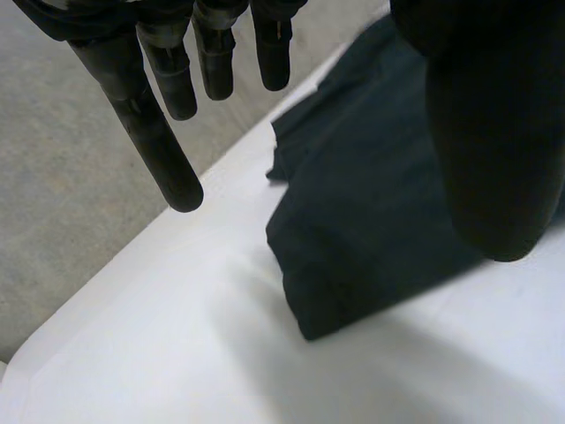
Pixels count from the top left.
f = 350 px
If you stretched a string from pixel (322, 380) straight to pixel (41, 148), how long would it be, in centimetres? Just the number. 55.0
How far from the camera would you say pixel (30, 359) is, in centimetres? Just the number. 49.5
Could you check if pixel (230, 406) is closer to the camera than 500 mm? yes
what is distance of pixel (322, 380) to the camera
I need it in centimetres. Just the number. 19.6
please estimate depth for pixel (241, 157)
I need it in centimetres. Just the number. 58.9
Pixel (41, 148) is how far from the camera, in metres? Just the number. 0.527
